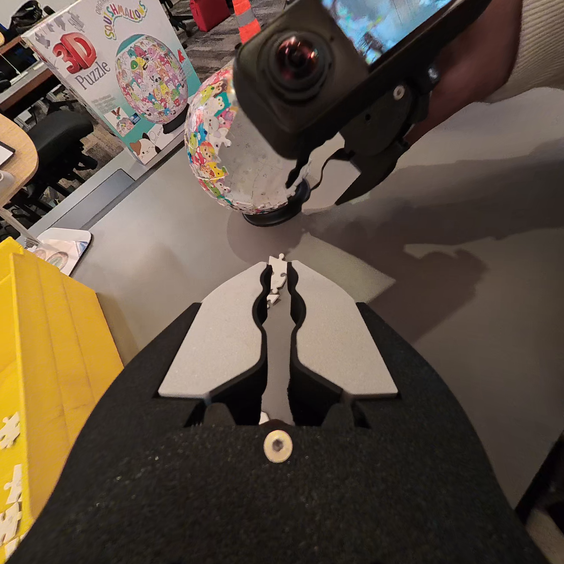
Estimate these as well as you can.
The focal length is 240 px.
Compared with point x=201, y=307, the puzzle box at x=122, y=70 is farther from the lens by 28.4 cm.
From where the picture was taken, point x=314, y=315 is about 8.9 cm away.
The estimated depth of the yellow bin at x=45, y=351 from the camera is 17.9 cm.
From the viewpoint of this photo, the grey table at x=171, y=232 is 33.9 cm away.
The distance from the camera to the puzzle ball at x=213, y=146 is 19.4 cm.
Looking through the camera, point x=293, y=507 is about 4.1 cm away.
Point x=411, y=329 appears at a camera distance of 18.4 cm.
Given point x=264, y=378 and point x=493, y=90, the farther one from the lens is point x=493, y=90.
